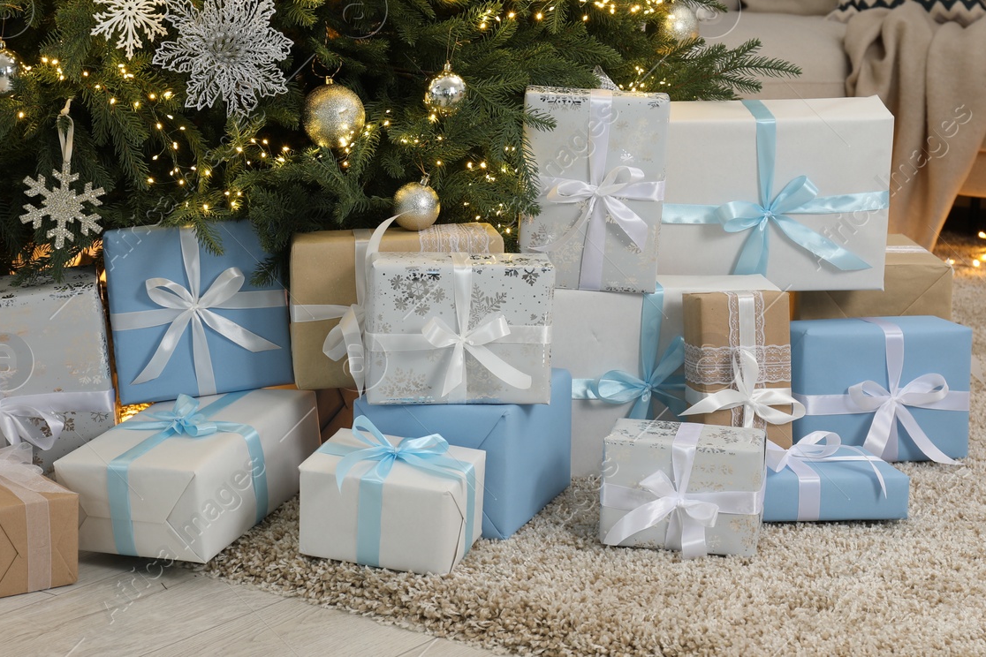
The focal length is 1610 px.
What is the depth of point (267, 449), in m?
2.104
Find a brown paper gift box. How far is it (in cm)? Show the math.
Position in the image: (340, 284)
Opposite edges: (289, 332), (484, 222)
Size in the image = √((484 - 289)² + (332 - 222)²) = 224 px
Physical size ≈ 30.5 cm
Depth = focal length × physical size / size in the image = 1610 × 30.5 / 224 = 219.2 cm
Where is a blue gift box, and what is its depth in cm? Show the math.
Position in the image: (504, 445)
Opposite edges: (357, 403), (566, 471)
Size in the image = √((566 - 357)² + (471 - 403)²) = 220 px
Physical size ≈ 28.2 cm
Depth = focal length × physical size / size in the image = 1610 × 28.2 / 220 = 206.4 cm
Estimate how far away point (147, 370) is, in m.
2.182
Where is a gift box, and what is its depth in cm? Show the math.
Position in the image: (190, 473)
Opposite edges: (82, 513), (317, 426)
Size in the image = √((317 - 82)² + (513 - 426)²) = 251 px
Physical size ≈ 31.2 cm
Depth = focal length × physical size / size in the image = 1610 × 31.2 / 251 = 200.1 cm
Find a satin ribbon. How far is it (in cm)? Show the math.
Position in the image: (778, 211)
Opposite edges: (665, 205), (885, 208)
Size in the image = √((885 - 665)² + (208 - 205)²) = 220 px
Physical size ≈ 31.9 cm
Depth = focal length × physical size / size in the image = 1610 × 31.9 / 220 = 233.4 cm
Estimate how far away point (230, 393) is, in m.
2.216
